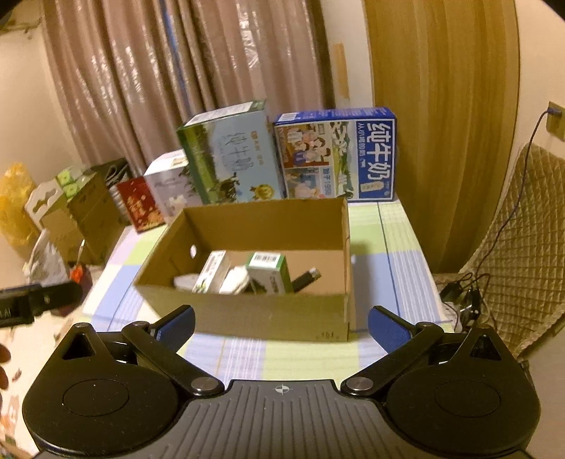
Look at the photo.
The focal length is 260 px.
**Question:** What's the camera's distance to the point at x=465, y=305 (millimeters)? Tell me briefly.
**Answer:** In camera coordinates, the point at x=465, y=305 has a depth of 644 millimetres.

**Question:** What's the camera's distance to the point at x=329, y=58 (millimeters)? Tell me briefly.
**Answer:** In camera coordinates, the point at x=329, y=58 has a depth of 1122 millimetres.

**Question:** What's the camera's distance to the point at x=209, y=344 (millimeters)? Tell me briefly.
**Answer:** In camera coordinates, the point at x=209, y=344 has a depth of 422 millimetres.

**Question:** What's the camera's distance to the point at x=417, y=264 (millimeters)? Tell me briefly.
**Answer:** In camera coordinates, the point at x=417, y=264 has a depth of 468 millimetres.

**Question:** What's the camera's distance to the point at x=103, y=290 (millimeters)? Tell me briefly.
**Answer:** In camera coordinates, the point at x=103, y=290 has a depth of 557 millimetres.

